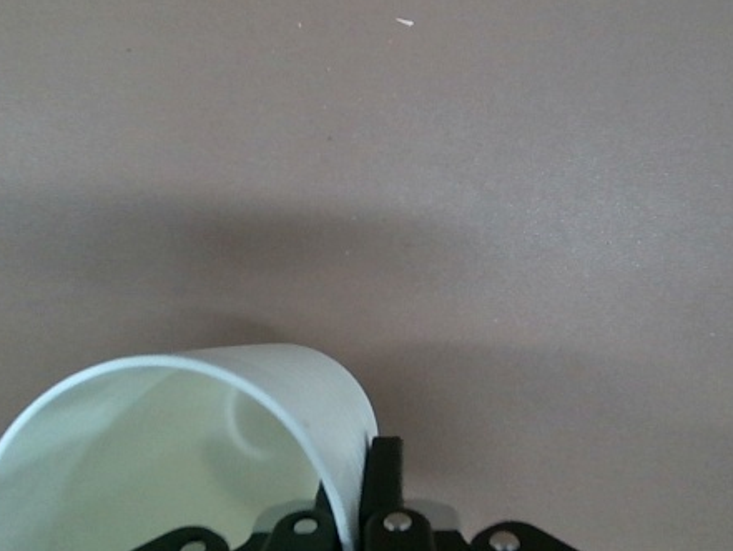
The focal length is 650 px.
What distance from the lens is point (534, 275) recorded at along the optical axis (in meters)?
0.234

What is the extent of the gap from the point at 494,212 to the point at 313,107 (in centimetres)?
7.7

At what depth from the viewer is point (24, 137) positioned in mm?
244

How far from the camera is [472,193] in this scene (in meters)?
0.234

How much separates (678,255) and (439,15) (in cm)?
12.5

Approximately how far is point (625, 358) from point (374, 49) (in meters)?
0.147

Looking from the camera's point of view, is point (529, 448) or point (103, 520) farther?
point (529, 448)

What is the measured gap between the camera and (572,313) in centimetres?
23.4

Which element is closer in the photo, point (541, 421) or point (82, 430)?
point (82, 430)

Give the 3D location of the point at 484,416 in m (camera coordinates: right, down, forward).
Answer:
(0.044, 0.052, 0.239)

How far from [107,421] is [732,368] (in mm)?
210

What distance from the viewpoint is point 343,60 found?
0.766 feet

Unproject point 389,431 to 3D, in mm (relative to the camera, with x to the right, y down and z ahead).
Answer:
(9, 57, 242)

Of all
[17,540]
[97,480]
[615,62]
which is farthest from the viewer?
[615,62]

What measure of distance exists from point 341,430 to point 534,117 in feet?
0.459

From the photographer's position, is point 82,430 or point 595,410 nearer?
point 82,430

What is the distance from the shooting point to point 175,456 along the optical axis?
0.190 metres

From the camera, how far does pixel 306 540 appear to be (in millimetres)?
117

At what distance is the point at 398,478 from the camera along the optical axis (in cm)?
14.3

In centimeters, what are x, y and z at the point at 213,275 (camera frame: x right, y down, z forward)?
(-5.6, 0.0, 24.2)

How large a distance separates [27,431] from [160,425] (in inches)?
2.02

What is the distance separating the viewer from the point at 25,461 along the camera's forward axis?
0.142 m

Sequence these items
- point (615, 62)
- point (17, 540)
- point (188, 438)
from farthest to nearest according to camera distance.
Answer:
point (615, 62), point (188, 438), point (17, 540)
